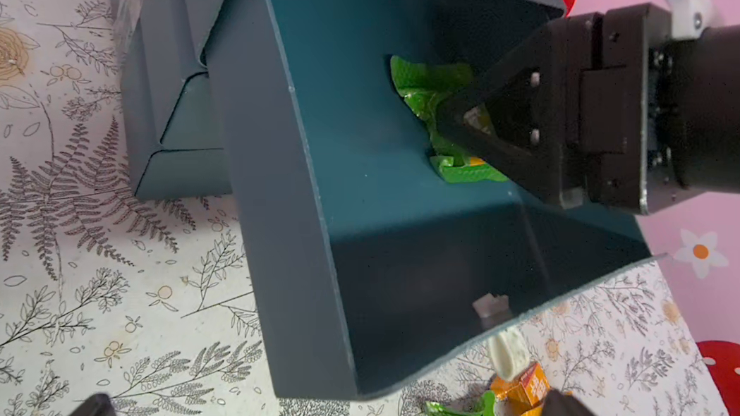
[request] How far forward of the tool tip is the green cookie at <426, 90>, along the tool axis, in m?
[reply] 0.180 m
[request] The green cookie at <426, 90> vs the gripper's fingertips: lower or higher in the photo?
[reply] higher
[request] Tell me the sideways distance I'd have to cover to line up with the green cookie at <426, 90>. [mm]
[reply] right by 48 mm
